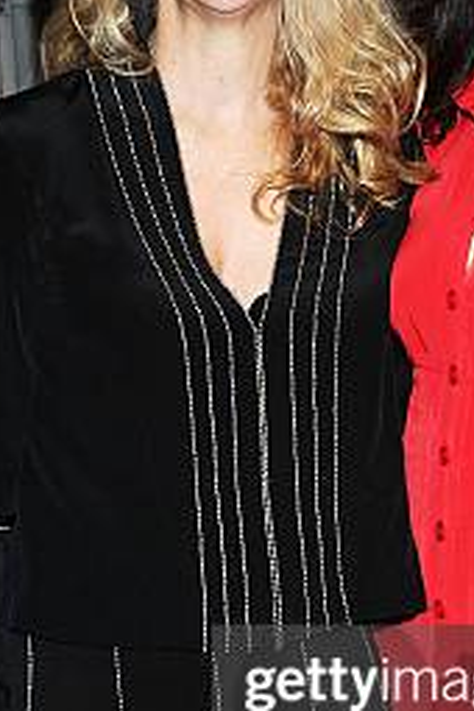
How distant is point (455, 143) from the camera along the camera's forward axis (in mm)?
1960

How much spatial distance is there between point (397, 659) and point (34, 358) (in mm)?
431

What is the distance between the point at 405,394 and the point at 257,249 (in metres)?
0.21

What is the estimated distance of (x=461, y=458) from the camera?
1812mm

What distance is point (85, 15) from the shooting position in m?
1.95

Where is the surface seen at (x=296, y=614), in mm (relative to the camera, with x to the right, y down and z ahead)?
(53, 229, 1743)

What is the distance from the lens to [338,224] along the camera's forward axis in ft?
6.09

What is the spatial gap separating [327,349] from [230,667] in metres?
0.30

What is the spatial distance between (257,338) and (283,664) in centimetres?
29

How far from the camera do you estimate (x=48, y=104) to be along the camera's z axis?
1.85 m

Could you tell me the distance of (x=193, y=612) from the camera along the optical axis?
5.64 ft

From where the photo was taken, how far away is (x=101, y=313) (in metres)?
1.76

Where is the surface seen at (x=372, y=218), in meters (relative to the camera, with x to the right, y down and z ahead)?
(0.13, -0.13, 1.89)

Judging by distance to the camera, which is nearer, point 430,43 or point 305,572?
point 305,572

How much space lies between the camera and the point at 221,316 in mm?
1762

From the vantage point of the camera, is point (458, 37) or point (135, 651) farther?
point (458, 37)

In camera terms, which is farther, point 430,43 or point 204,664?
point 430,43

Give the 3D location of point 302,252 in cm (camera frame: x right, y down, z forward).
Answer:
(6, -9, 182)

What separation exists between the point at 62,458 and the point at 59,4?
499mm

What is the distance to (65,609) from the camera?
173 cm

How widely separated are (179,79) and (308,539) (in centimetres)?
47
